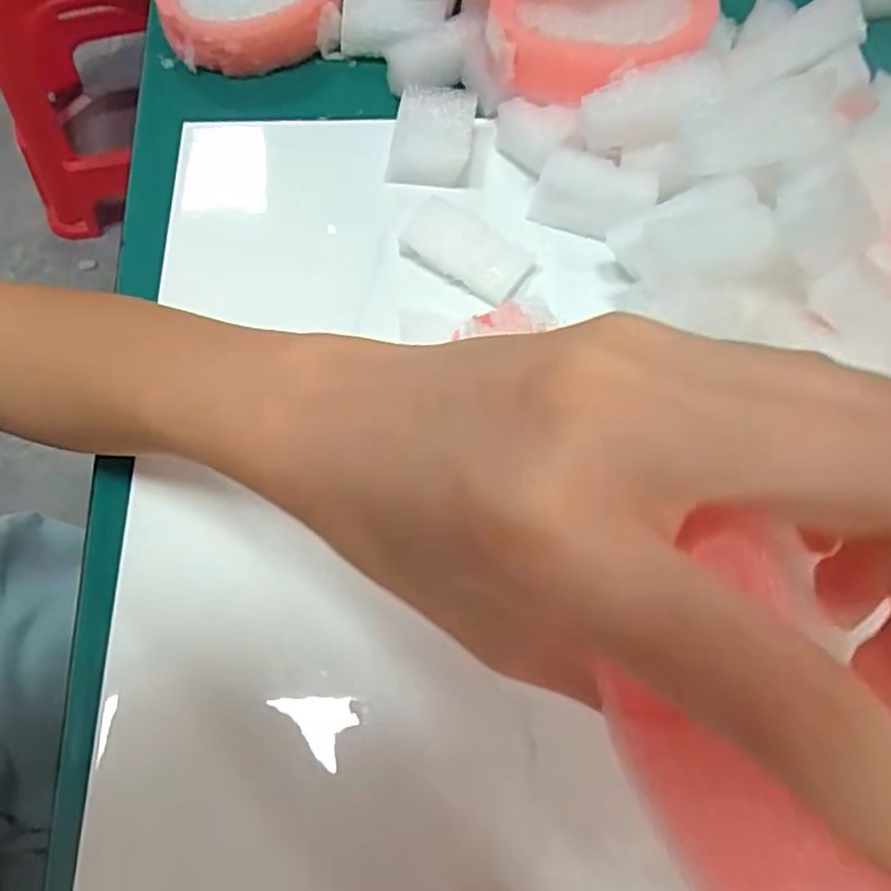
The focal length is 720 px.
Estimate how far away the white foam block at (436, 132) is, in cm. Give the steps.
Edge pixels: (433, 88), (433, 187)
True size ≈ 4.6 cm
Size in the image = 187 - 88 = 99 px
Depth = focal length × true size / size in the image = 720 × 4.6 / 99 = 33.5 cm
